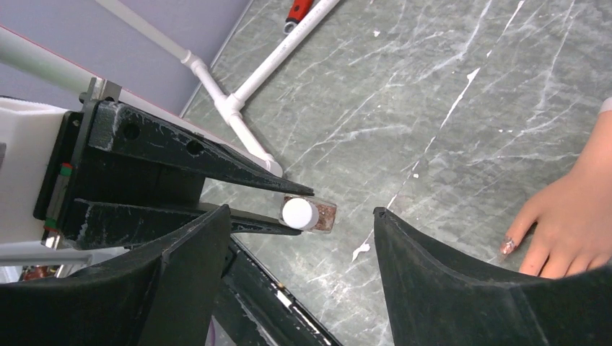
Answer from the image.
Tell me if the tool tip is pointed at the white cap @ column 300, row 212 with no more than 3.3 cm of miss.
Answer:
Yes
